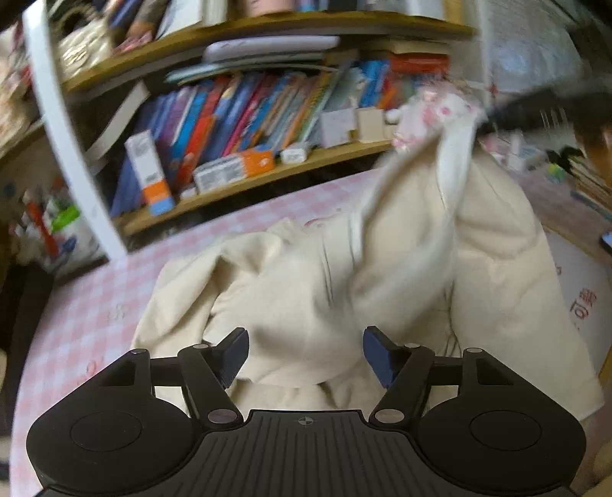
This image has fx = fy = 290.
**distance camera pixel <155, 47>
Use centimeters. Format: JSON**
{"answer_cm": 29.4}

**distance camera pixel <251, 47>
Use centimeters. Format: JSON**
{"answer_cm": 33.1}

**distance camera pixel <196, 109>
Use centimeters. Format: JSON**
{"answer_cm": 43.4}

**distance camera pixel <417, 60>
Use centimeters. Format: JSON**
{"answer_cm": 52.5}

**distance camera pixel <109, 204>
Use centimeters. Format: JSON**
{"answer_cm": 45.0}

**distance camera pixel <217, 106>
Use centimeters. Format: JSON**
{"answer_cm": 44.9}

